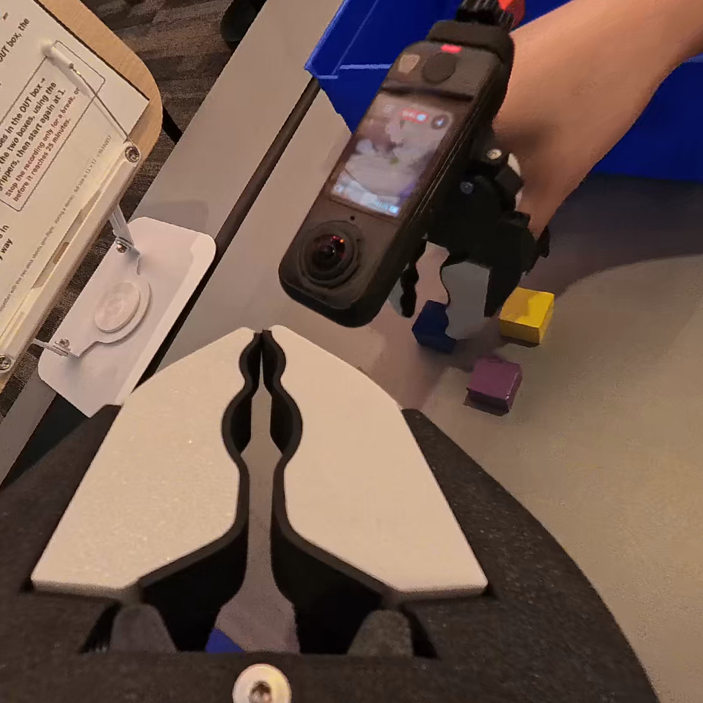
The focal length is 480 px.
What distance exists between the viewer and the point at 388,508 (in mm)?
77

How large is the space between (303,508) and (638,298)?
32.4cm

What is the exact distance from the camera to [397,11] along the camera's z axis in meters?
0.452

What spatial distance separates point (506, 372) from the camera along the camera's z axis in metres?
0.316

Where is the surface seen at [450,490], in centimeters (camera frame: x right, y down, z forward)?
(1.5, 2.3, 8.2)

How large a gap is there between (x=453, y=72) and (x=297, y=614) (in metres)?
0.314

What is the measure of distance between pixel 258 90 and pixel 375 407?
0.586 meters

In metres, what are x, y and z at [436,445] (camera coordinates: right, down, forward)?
(0.014, 0.017, 0.092)

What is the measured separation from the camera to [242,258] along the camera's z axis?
0.466m

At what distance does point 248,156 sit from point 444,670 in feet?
1.808

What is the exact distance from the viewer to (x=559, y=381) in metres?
0.329

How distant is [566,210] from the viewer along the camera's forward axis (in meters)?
0.374

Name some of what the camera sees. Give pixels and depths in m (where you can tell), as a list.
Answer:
- blue cube (435, 327)
- yellow cube (527, 315): 0.327 m
- purple cube (493, 383): 0.316 m

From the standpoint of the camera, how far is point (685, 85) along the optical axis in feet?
0.934

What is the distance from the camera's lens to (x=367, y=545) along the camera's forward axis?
70 mm
